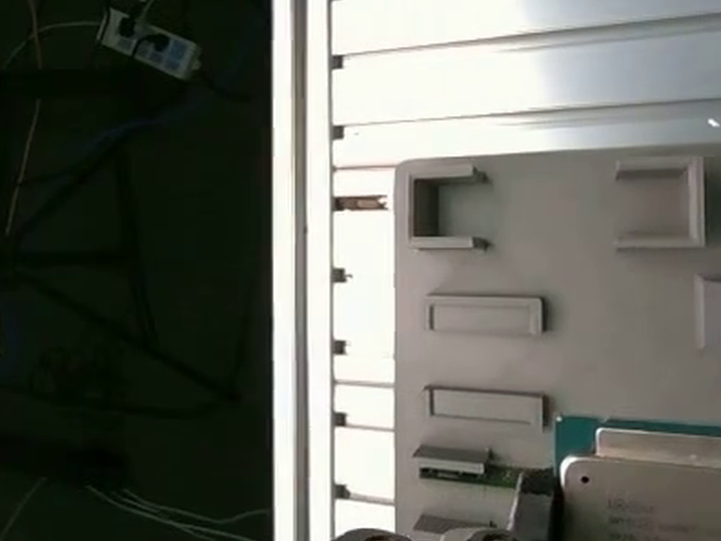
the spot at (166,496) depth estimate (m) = 1.25
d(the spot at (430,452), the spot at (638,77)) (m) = 0.19
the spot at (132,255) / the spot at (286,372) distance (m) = 0.95
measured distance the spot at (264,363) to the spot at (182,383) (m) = 0.16
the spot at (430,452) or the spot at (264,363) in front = spot at (430,452)
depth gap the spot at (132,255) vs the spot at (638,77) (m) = 0.91
